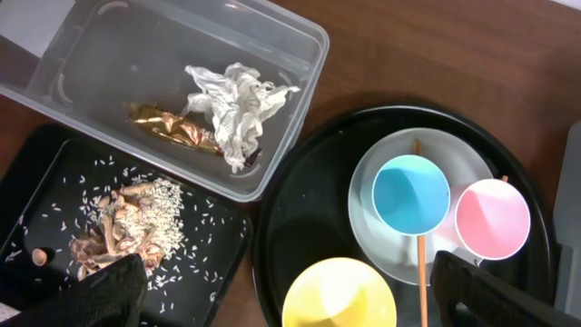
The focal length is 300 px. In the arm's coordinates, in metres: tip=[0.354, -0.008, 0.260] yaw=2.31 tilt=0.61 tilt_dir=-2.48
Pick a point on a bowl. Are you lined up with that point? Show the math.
Bowl: pixel (337, 295)
Going straight down, the gripper lands at: (278, 224)
Offset right in the picture ≈ 0.070 m
Offset up in the picture ≈ -0.082 m
Picture right, in the arm's axes = (cos(yaw), sin(yaw)) = (cos(2.31), sin(2.31)) = (-0.674, 0.739)
Picture up, in the arm's axes = (-sin(yaw), cos(yaw)) = (-0.739, -0.674)
Move = offset right × picture right + offset up × picture up = 0.070 × (-0.674, 0.739) + (-0.082) × (-0.739, -0.674) = (0.013, 0.107) m
Target = tip + move = (0.354, -0.008) + (0.013, 0.107) = (0.367, 0.099) m
Distance to move = √(0.013² + 0.107²) = 0.108 m
Lined up (within 0.02 m)? 0.108 ≥ 0.02, so no
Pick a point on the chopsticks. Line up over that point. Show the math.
Chopsticks: pixel (421, 263)
Going straight down, the gripper lands at: (278, 224)
Offset right in the picture ≈ 0.168 m
Offset up in the picture ≈ -0.045 m
Picture right, in the arm's axes = (cos(yaw), sin(yaw)) = (cos(2.31), sin(2.31)) = (-0.674, 0.739)
Picture up, in the arm's axes = (-sin(yaw), cos(yaw)) = (-0.739, -0.674)
Move = offset right × picture right + offset up × picture up = 0.168 × (-0.674, 0.739) + (-0.045) × (-0.739, -0.674) = (-0.080, 0.154) m
Target = tip + move = (0.354, -0.008) + (-0.080, 0.154) = (0.274, 0.146) m
Distance to move = √((-0.080)² + 0.154²) = 0.174 m
Lined up before the move (within 0.02 m)? 0.174 ≥ 0.02, so no
